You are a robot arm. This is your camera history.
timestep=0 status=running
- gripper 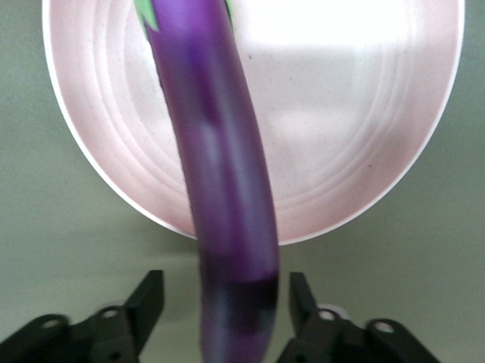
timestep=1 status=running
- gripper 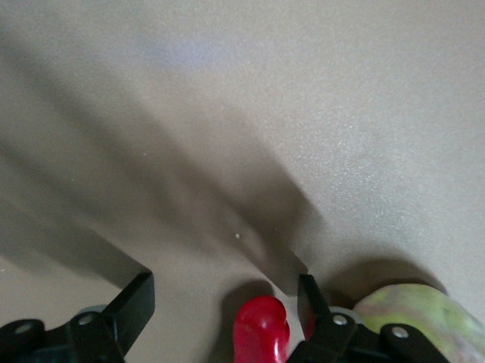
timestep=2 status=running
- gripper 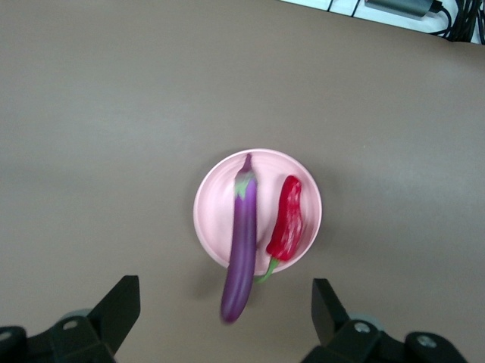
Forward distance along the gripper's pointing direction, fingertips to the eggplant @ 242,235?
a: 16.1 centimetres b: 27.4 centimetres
b
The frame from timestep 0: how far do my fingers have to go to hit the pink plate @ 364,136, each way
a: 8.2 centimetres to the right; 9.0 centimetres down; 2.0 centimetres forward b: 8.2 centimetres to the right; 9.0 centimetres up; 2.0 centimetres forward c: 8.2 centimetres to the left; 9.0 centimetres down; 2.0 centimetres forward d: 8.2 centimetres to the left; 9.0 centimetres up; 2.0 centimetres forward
b
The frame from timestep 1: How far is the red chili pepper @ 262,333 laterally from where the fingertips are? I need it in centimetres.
1.9 centimetres to the right
